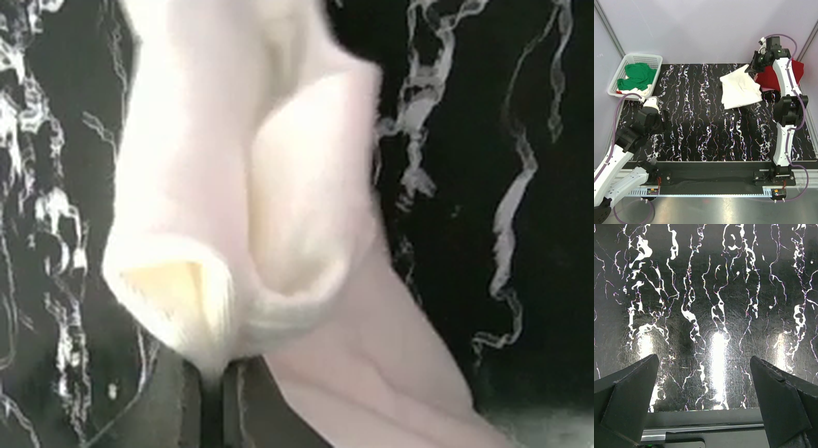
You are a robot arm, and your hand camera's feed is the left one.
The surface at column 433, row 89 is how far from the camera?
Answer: Roughly 31.2 centimetres from the viewpoint.
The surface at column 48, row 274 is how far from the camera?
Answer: Roughly 42.7 centimetres from the viewpoint.
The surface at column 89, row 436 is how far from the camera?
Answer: Roughly 44.3 centimetres from the viewpoint.
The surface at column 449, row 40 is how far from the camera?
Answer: Roughly 30.5 centimetres from the viewpoint.
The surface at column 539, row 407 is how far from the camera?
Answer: Roughly 32.3 centimetres from the viewpoint.
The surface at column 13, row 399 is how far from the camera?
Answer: Roughly 46.5 centimetres from the viewpoint.
